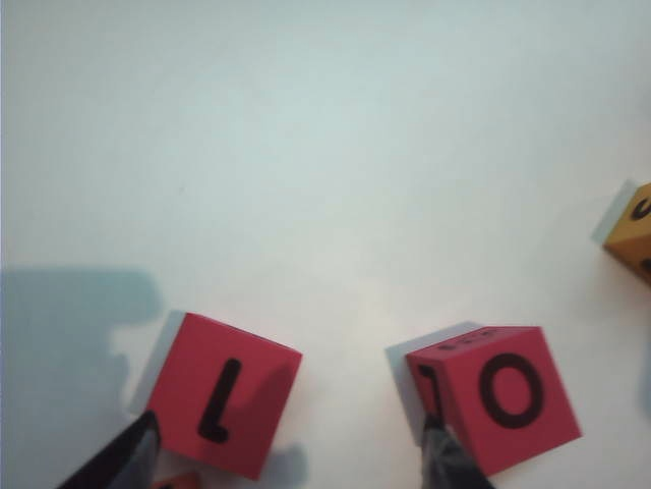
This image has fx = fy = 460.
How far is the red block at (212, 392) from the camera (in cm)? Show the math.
True size ≈ 5.1 cm
Endpoints: (160, 373), (280, 417)
Size in the image = √((280 − 160)² + (417 − 373)²) = 128 px
Depth = focal length × true size / size in the image = 460 × 5.1 / 128 = 18.3 cm
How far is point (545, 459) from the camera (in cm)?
25.6
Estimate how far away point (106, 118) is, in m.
0.255
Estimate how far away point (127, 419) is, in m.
0.228
